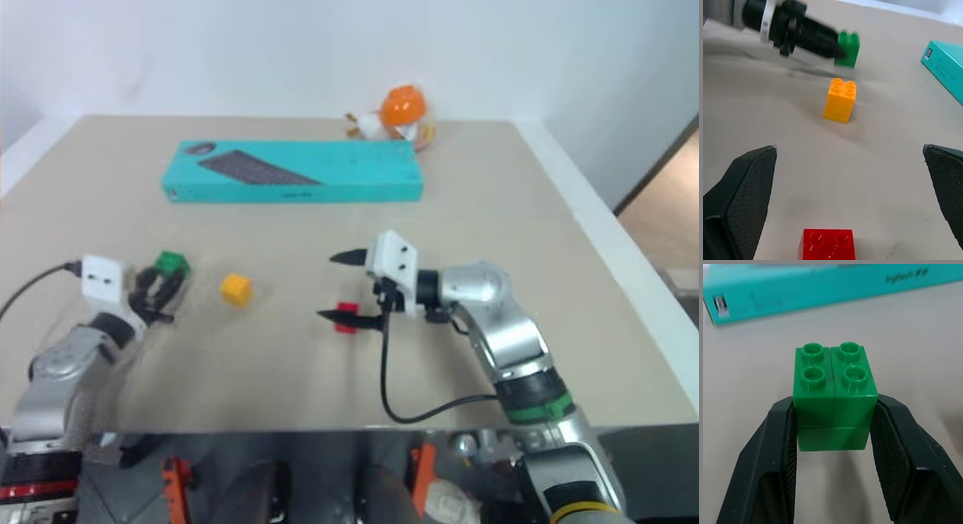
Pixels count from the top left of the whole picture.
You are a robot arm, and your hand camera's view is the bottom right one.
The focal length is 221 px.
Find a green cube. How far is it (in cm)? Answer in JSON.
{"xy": [836, 396], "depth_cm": 8.2}
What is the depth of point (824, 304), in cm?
26.8
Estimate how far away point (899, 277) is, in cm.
27.1
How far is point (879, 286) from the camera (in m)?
0.272
